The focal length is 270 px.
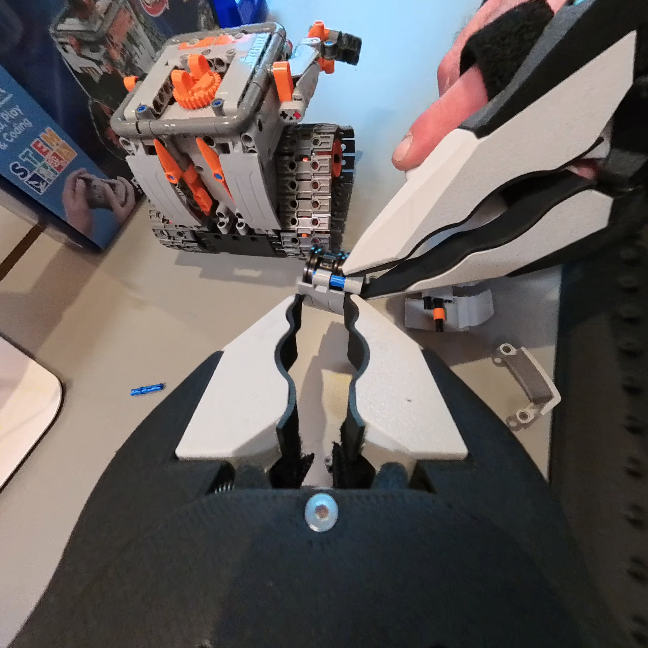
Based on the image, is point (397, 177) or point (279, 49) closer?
point (279, 49)

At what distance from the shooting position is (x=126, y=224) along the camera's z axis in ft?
0.946

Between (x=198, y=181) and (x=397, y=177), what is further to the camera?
(x=397, y=177)

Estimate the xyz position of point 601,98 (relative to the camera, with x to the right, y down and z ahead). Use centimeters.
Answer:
(8.2, -6.7, 8.0)

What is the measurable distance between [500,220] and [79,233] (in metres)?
0.335

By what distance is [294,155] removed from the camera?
0.181 meters

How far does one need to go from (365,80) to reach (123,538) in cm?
43.8

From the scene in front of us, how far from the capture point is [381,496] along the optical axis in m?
0.051

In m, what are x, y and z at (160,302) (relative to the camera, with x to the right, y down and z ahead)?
(-0.146, -0.019, 0.243)

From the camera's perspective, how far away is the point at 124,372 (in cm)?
22.2

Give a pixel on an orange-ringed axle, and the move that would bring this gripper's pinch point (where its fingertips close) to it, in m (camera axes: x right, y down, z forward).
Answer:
[438, 314], offset (0.079, 0.009, 0.037)

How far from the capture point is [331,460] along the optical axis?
0.175 metres

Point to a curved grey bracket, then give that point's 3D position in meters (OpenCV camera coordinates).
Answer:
[525,385], at (0.128, 0.039, 0.172)

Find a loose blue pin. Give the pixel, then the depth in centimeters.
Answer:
(147, 389), 20.8 centimeters

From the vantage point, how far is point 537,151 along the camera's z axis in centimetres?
8.8

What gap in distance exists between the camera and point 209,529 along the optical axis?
0.154ft

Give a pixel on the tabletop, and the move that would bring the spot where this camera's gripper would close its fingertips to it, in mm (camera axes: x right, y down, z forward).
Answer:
(115, 315), offset (-188, 8, 93)

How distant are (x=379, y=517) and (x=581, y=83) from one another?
124 mm

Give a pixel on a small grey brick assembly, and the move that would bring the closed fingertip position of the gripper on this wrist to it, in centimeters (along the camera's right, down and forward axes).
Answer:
(324, 285), offset (0.0, -0.3, -2.3)

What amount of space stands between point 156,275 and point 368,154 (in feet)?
0.790

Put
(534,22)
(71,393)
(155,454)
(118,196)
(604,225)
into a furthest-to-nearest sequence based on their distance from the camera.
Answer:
(118,196) → (71,393) → (604,225) → (534,22) → (155,454)

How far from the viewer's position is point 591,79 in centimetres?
7.7

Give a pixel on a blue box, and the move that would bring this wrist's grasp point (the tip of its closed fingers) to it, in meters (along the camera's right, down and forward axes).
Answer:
[45, 168], offset (-0.222, -0.109, 0.065)
